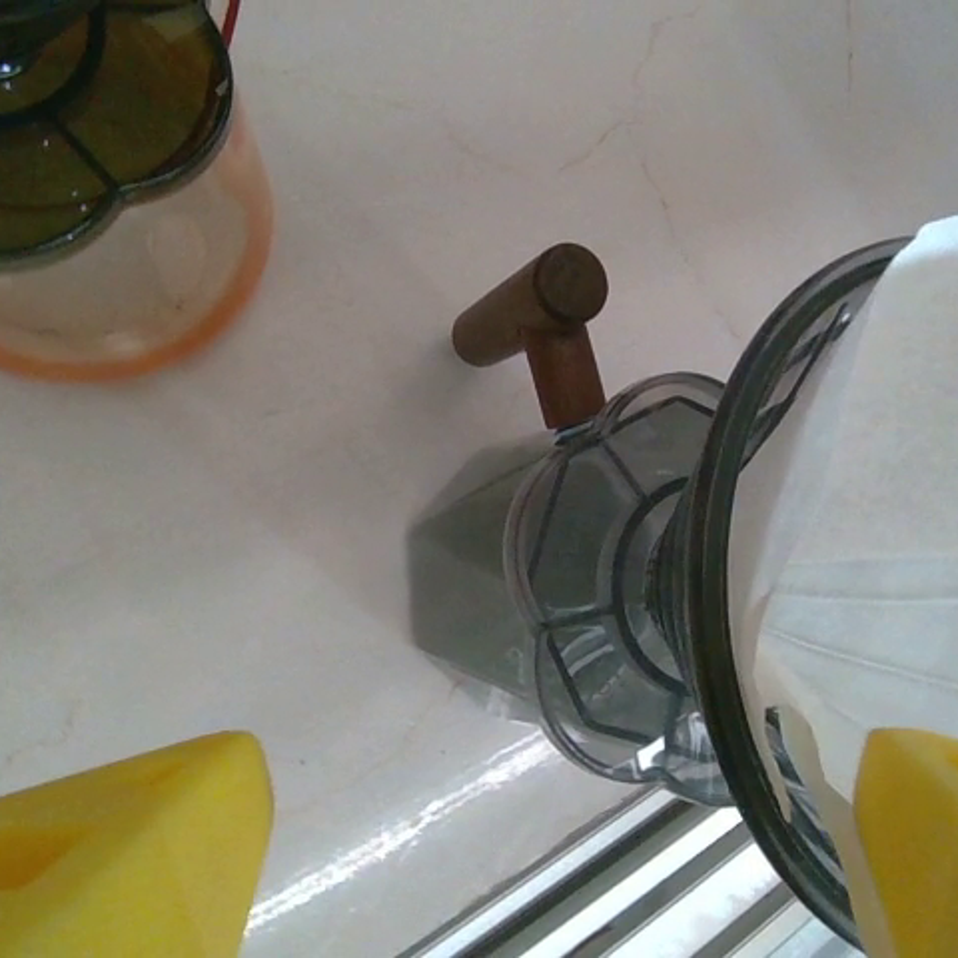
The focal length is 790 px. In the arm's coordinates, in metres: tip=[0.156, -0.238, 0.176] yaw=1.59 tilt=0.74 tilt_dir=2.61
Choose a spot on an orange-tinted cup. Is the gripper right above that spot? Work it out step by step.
Orange-tinted cup: at (90, 330)
Spot straight below the gripper: (335, 674)
Gap right in the image ≈ -0.072 m
Gap up in the image ≈ 0.098 m
Image right, in the arm's axes = (cos(yaw), sin(yaw)) = (cos(1.59), sin(1.59)) = (-0.019, 1.000)
Image up, in the arm's axes = (-sin(yaw), cos(yaw)) = (-1.000, -0.019)
Move = gap right × image right + gap up × image up = -0.072 × (-0.019, 1.000) + 0.098 × (-1.000, -0.019) = (-0.097, -0.074) m
Goal = tip + move = (0.156, -0.238) + (-0.097, -0.074) = (0.059, -0.312) m
Length of the move = √((-0.097)² + (-0.074)²) = 0.122 m
Lined up (within 0.02 m)? 0.122 ≥ 0.02, so no
